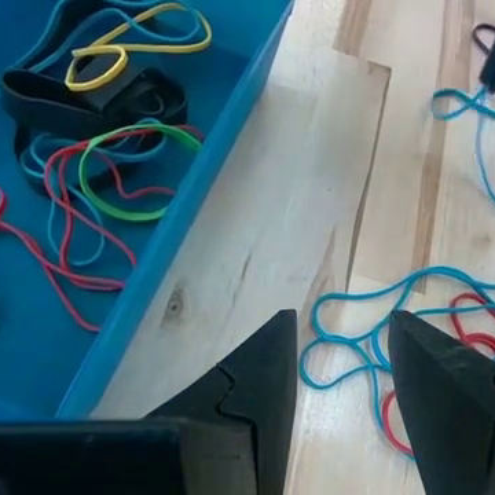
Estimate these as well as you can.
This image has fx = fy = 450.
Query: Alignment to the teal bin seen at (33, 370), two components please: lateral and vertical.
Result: Go 13.2 cm to the left and 6.2 cm down.
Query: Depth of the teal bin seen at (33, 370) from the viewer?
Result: 19.8 cm or so.
